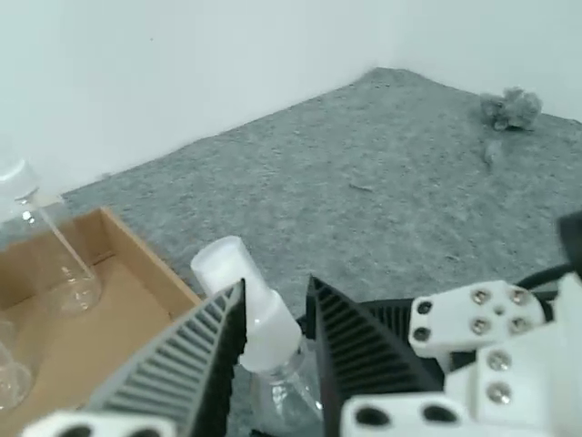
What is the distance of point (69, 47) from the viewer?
443mm

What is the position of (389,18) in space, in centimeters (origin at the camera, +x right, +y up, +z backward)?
(17.2, 34.4, -70.4)

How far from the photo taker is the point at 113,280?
0.37 meters

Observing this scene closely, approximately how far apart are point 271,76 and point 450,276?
41.1cm

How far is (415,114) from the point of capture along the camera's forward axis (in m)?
0.57

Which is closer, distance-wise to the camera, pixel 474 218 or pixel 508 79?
pixel 474 218

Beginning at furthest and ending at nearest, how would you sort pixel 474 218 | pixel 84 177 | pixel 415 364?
pixel 84 177, pixel 474 218, pixel 415 364

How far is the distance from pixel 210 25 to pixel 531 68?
0.43 metres

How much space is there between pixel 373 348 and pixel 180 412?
43mm

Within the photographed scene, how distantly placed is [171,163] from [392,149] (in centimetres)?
27.4

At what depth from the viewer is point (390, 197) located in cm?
43.5

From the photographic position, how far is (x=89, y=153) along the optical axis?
51.0 centimetres

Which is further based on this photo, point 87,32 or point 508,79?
point 508,79

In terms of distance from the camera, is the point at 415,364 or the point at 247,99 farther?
the point at 247,99

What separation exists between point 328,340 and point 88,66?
478 mm

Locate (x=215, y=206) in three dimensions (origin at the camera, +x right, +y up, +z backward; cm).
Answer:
(-7.8, 1.5, -43.6)

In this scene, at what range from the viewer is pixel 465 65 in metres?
0.64

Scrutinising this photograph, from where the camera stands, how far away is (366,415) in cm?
7.3

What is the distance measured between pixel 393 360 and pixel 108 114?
50.6 centimetres

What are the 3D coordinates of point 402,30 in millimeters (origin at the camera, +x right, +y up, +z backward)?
(193, 322, -699)

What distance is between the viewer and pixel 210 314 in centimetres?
10.9

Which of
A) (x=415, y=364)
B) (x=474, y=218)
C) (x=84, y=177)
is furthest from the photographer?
(x=84, y=177)

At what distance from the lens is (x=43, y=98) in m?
0.45
